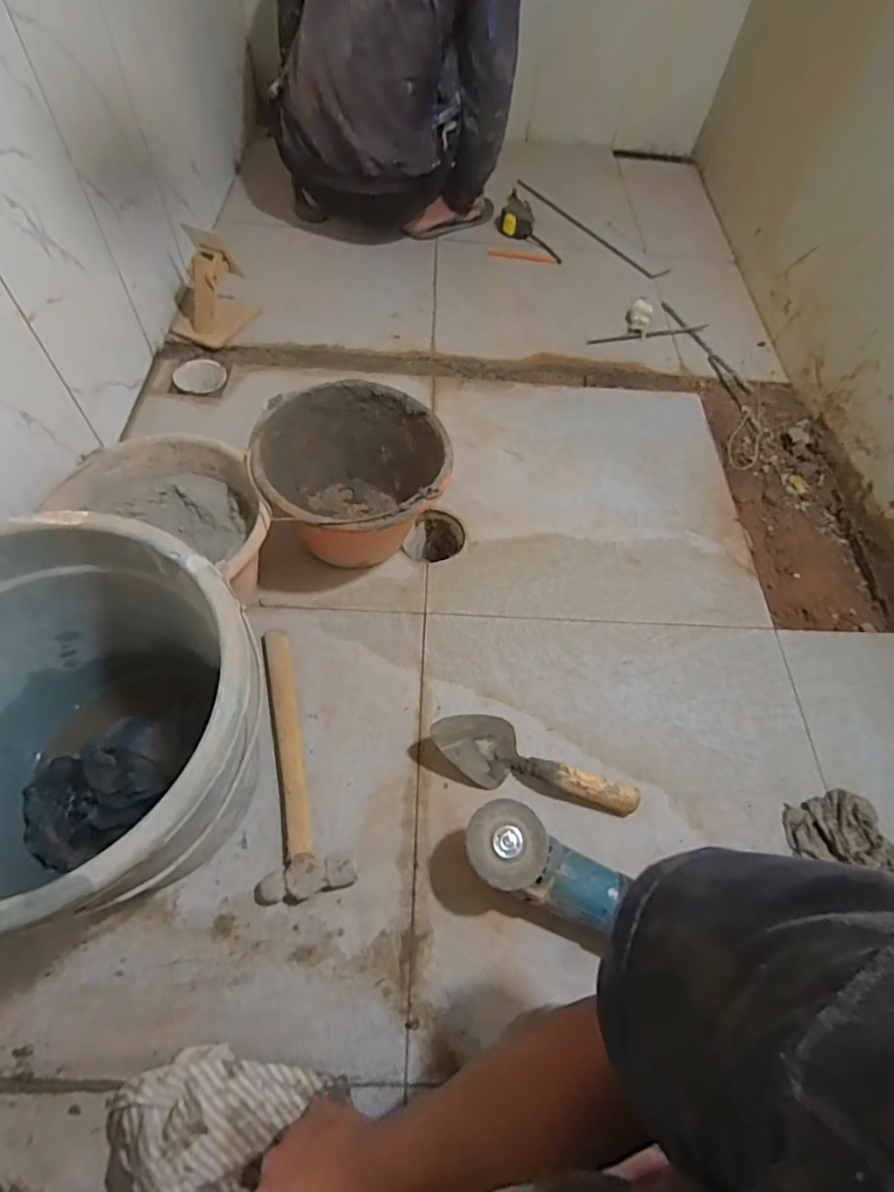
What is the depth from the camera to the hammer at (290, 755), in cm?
65.3
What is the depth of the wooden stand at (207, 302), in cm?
102.0
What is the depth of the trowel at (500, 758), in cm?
65.1
